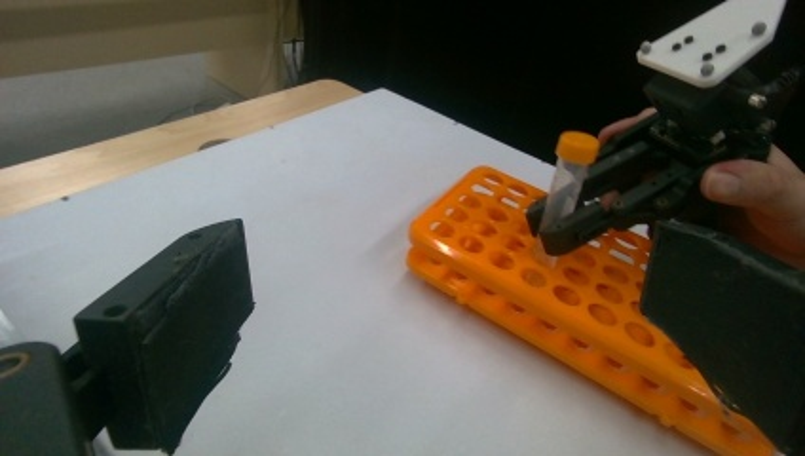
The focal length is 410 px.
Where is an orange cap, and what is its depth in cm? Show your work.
Position in the image: (578, 147)
Edges: (559, 141), (597, 154)
Size in pixels = √((597 − 559)² + (154 − 141)²) = 40 px
Physical size ≈ 2.1 cm
Distance = focal length × physical size / size in pixels = 410 × 2.1 / 40 = 21.5 cm
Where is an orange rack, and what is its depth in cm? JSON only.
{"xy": [566, 304], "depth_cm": 24.9}
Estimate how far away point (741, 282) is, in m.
0.070
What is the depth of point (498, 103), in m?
1.149
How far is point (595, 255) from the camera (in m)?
0.290
